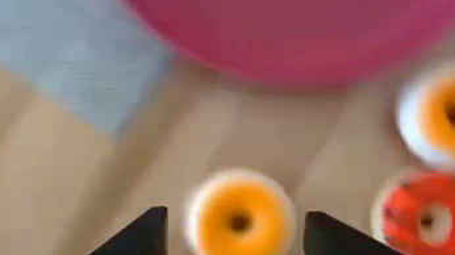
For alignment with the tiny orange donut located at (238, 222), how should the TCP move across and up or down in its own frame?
0.9 cm to the right, 6.0 cm down

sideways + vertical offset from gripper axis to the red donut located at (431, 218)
11.5 cm to the right, 5.8 cm down

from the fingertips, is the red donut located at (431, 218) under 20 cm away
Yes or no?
Yes

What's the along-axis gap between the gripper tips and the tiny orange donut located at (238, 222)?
11.1 cm

